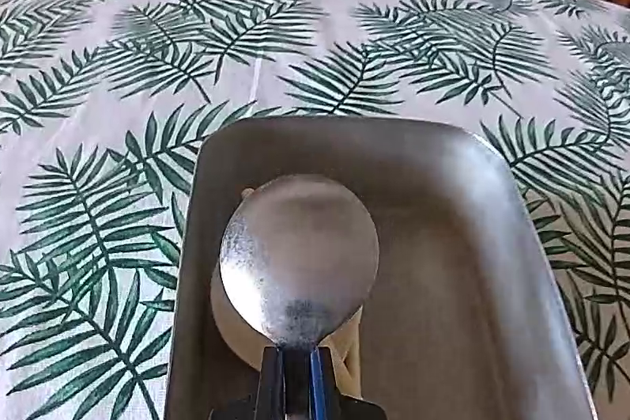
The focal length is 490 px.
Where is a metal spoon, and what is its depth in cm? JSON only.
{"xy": [298, 257], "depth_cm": 13.1}
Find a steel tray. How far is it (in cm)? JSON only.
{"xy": [535, 274], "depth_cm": 15.5}
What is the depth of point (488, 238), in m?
0.196
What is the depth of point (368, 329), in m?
0.192
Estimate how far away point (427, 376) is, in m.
0.180
